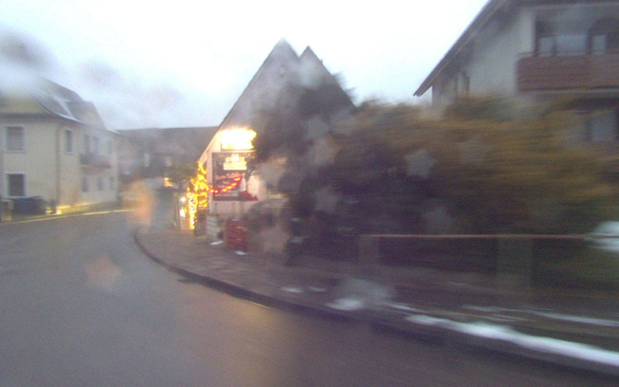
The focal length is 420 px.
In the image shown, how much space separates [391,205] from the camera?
278 inches

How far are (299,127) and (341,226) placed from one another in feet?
6.44

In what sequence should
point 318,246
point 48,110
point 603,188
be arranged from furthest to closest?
point 48,110 → point 318,246 → point 603,188

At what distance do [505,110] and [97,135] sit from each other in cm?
3672

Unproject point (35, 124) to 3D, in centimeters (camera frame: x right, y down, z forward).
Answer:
(-1927, -471, 2858)

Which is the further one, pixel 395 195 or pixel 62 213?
pixel 62 213

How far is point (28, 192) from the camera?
28662mm

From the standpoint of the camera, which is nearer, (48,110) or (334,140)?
(334,140)

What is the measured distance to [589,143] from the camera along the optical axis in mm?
5674

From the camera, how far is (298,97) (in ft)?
25.1

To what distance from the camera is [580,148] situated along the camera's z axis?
5.53 meters

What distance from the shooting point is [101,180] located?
37.0m

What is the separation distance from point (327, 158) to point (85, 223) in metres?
18.9

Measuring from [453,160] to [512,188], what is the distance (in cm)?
85

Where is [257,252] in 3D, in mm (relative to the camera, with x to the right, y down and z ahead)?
(-1340, 1484, 10713)

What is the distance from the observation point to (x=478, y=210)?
6.06 m

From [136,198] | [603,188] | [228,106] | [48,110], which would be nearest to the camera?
[603,188]

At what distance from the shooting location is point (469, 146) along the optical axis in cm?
580

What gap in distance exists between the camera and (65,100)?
34.2 m

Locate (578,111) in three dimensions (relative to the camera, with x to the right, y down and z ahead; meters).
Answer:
(3.55, -1.05, 5.61)

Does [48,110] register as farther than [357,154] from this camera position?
Yes

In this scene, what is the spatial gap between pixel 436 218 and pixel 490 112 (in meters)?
1.72

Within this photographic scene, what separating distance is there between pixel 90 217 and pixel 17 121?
9.44m
